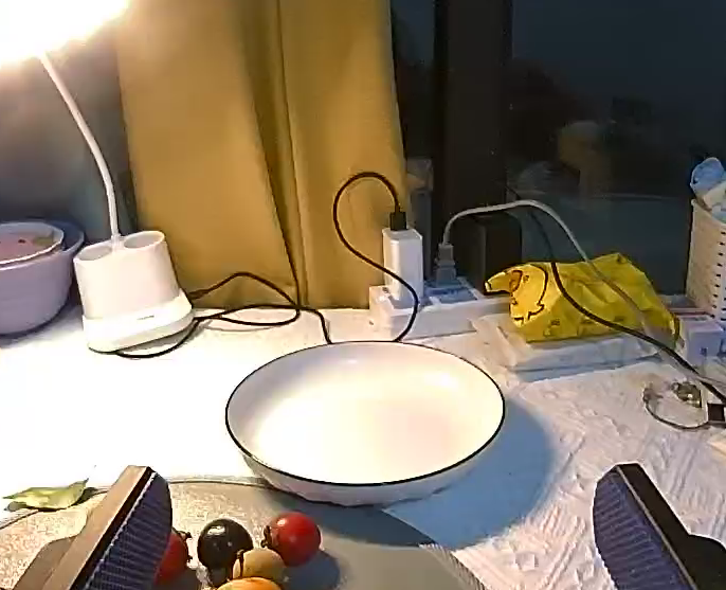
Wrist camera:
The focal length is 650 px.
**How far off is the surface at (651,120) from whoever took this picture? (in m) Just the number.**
0.655

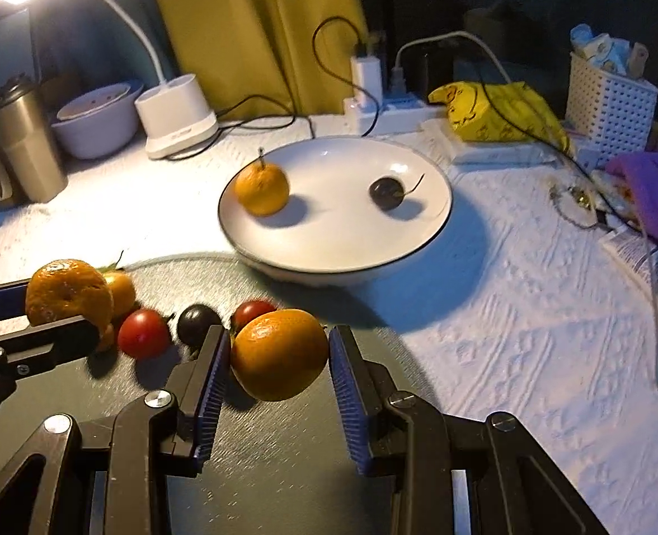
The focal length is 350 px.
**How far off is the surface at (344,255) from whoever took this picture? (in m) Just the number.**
0.239

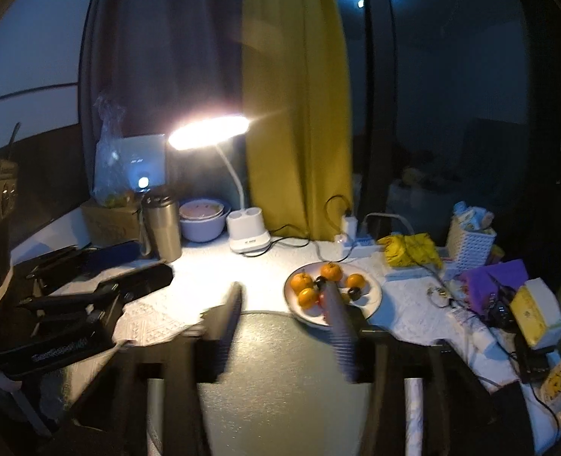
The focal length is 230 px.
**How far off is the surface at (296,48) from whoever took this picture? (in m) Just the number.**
0.383

